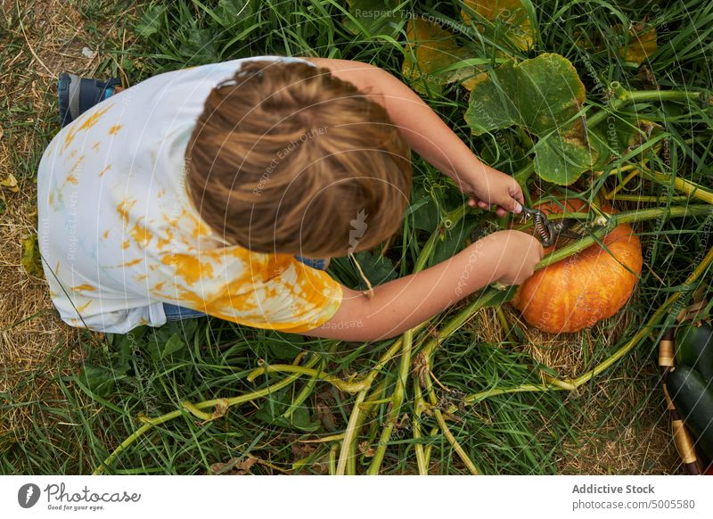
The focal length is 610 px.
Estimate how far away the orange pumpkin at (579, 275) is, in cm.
91.6
